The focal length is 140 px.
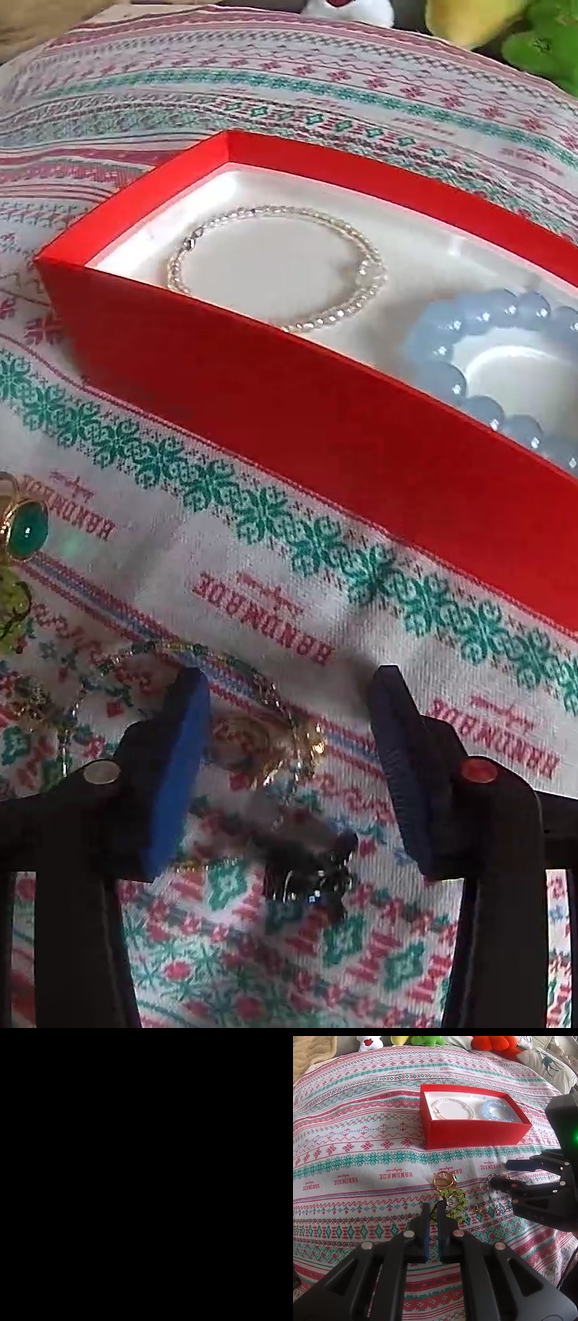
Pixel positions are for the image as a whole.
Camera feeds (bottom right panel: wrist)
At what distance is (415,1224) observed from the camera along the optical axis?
90 millimetres

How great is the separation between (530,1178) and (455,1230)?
0.186m

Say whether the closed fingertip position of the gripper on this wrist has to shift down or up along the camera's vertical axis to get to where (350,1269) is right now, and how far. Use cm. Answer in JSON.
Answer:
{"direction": "down", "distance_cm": 1.7}

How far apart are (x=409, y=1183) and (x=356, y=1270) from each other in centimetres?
11.8

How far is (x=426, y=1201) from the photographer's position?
0.155 metres

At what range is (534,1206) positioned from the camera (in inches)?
3.91

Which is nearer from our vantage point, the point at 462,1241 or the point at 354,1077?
the point at 462,1241

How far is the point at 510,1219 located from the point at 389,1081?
33.3 cm

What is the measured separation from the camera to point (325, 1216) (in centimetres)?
12.4

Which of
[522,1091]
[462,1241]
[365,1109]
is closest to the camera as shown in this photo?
[462,1241]

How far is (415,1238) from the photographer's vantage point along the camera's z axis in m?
0.077

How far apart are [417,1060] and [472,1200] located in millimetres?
395

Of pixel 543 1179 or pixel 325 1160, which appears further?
pixel 543 1179

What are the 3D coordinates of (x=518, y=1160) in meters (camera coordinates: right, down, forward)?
(0.125, -0.025, 0.174)

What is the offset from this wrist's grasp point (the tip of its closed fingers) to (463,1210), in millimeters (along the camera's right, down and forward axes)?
(38, 8, 29)

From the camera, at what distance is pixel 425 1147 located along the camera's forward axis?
0.624 feet

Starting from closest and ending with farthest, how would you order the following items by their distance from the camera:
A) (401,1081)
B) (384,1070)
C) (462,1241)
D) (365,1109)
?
(462,1241) < (365,1109) < (401,1081) < (384,1070)

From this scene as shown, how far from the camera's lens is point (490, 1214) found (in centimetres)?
15.8

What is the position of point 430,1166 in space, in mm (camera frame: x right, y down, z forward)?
(-7, -16, 178)

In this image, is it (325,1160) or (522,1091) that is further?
(522,1091)

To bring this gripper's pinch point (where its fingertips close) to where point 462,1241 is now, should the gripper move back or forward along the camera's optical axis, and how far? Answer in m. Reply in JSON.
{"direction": "back", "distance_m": 0.059}

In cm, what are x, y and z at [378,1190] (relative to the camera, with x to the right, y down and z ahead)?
(-6.8, 1.4, 14.8)

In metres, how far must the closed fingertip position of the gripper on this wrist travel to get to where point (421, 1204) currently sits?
0.025

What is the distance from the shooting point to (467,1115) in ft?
0.593

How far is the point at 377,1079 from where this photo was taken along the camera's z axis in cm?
21.5

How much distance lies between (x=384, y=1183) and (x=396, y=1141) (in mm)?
63
